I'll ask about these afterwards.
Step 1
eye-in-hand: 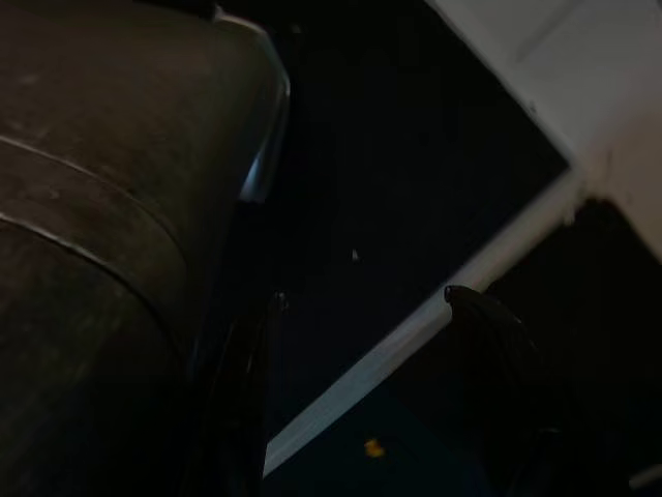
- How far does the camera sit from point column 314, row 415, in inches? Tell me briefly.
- Roughly 24.9 inches from the viewpoint.
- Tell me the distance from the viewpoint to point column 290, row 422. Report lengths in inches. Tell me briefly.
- The depth is 25.2 inches.
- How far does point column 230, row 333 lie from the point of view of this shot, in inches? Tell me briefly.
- 3.3 inches, roughly.
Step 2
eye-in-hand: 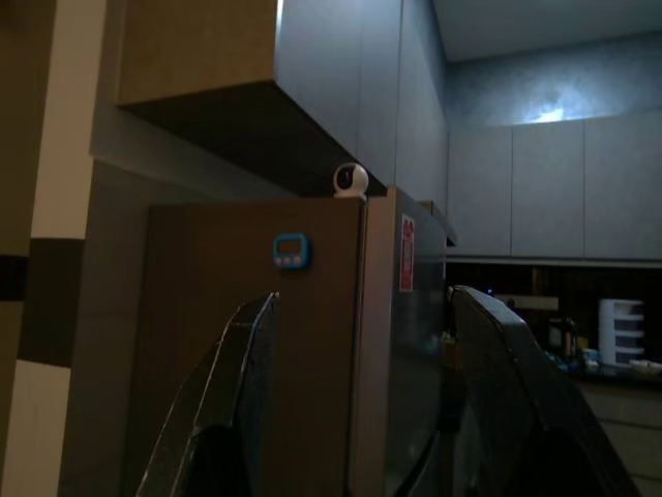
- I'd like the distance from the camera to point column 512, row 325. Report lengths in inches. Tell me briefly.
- 3.4 inches or so.
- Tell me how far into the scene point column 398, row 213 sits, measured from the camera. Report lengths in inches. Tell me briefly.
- 26.5 inches, roughly.
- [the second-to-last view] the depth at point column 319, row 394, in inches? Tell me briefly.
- Its depth is about 24.4 inches.
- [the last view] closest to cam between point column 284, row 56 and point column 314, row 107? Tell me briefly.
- That's point column 284, row 56.
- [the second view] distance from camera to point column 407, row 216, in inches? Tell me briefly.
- Looks like 28.2 inches.
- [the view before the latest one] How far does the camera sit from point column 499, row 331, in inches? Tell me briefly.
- It's about 3.3 inches away.
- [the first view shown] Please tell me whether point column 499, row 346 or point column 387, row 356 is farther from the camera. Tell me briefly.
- Point column 387, row 356 lies farther out.
